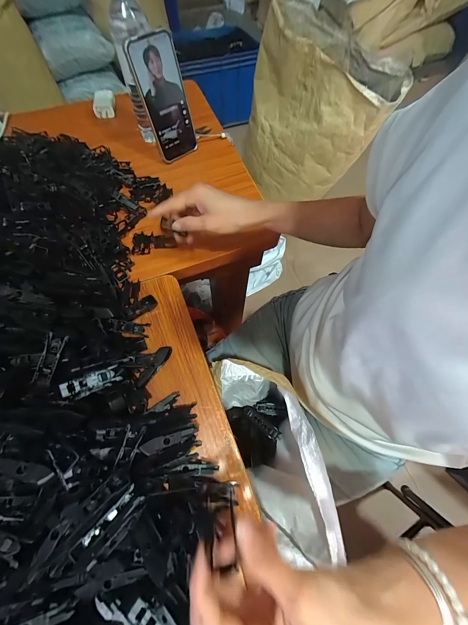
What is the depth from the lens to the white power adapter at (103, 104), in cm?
54.8
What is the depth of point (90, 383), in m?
0.27
